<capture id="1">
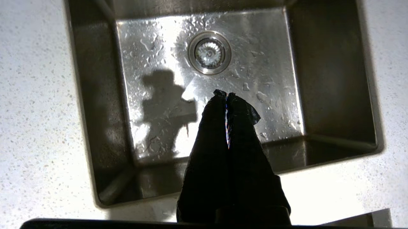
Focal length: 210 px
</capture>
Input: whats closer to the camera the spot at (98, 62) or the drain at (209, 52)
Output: The spot at (98, 62)
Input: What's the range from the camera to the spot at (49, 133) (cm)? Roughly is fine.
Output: 30 cm
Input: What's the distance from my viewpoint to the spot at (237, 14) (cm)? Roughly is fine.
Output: 55 cm
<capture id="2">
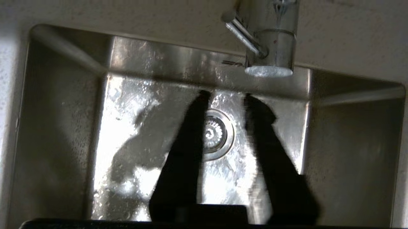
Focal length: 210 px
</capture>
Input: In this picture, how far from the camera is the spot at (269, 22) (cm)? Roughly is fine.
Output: 18 cm
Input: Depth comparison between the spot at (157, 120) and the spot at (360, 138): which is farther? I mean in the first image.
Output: The spot at (157, 120)
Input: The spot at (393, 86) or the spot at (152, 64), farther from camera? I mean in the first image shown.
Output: The spot at (152, 64)
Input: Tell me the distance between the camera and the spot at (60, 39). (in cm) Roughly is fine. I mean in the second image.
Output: 27 cm
